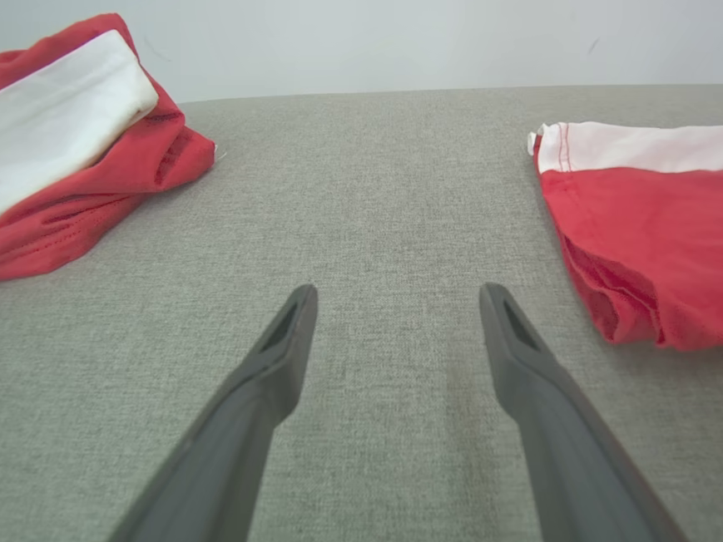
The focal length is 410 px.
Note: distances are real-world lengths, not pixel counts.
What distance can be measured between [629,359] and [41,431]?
240 mm

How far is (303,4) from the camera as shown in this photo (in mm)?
547

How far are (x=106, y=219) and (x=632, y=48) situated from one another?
2.142ft

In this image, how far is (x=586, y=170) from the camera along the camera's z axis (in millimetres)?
227

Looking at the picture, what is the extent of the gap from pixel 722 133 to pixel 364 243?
0.23 m

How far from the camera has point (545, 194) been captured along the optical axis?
214 millimetres

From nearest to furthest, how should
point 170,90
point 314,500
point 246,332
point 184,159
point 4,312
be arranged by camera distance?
point 314,500 → point 246,332 → point 4,312 → point 184,159 → point 170,90

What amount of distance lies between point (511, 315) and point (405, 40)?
56.7 cm

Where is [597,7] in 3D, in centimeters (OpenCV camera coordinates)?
(30.8, -34.6, 50.4)

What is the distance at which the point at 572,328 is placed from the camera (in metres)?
0.17

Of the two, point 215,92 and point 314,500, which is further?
point 215,92

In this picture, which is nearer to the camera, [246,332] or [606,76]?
[246,332]

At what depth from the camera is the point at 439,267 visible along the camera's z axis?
7.79 inches

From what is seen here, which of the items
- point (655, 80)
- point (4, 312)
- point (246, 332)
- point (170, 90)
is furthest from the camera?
point (170, 90)

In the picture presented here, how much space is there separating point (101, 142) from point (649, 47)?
0.66 meters

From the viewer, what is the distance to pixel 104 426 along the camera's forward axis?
6.48 inches

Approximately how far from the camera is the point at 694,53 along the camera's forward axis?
0.52m

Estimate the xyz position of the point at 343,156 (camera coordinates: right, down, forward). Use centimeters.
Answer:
(-1.2, -8.0, 29.0)

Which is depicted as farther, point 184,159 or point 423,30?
point 423,30

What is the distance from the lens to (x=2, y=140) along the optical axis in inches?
9.56

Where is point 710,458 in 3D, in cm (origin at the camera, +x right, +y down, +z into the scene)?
(12.2, 6.6, 12.6)

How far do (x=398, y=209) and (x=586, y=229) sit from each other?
0.10 meters

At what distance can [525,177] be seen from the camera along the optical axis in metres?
0.24
